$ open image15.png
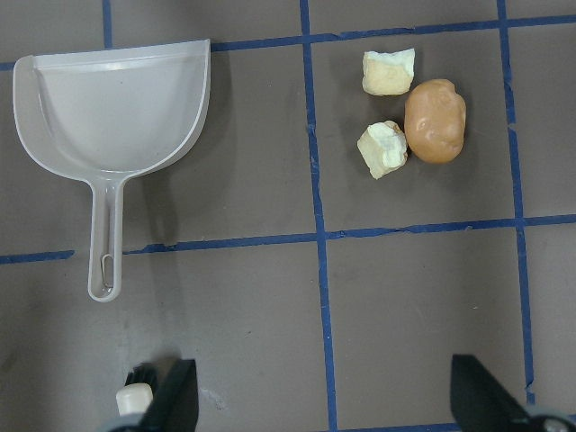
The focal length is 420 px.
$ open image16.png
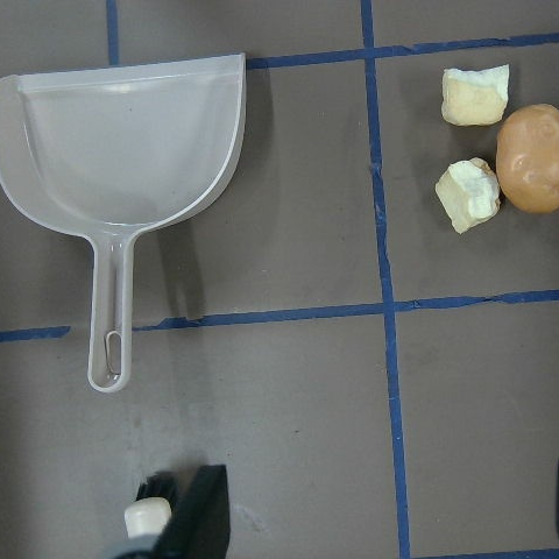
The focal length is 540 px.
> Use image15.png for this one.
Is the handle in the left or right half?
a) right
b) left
b
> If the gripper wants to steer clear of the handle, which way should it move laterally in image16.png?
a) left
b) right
b
